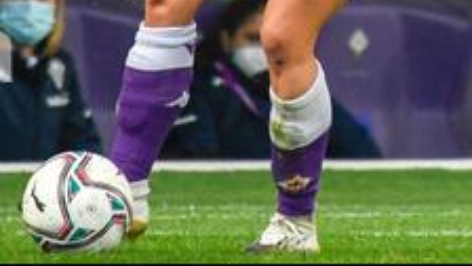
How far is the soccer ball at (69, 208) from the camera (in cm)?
669.1
